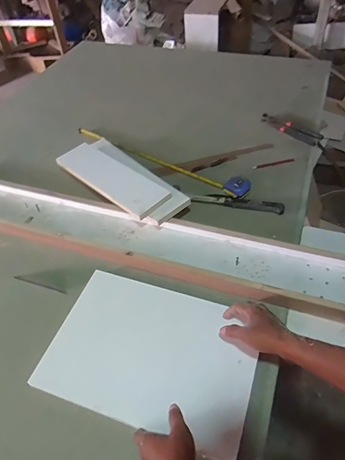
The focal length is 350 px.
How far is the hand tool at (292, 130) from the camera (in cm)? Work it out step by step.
Opposite edges: (261, 115), (320, 142)
Real span across the view ≈ 21.5 cm
Span in pixels = sqrt((320 - 261)^2 + (142 - 115)^2) = 65 px
Distance = focal length * real span / span in pixels = 350 * 21.5 / 65 = 115.8 cm
